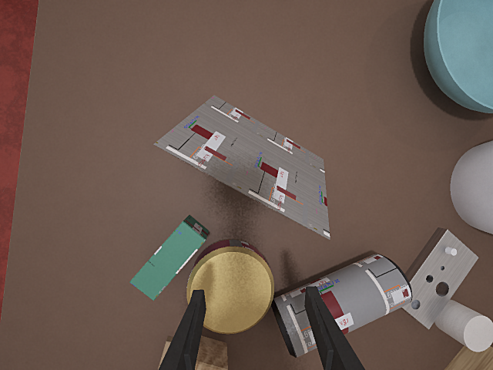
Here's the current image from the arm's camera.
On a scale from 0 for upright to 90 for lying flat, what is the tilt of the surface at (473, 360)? 0°.
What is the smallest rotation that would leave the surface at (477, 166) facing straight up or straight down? 84°.
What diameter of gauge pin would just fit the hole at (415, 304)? 1.2 centimetres.
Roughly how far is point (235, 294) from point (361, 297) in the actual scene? 11.9 centimetres.
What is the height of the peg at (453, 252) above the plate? 0.7 centimetres.
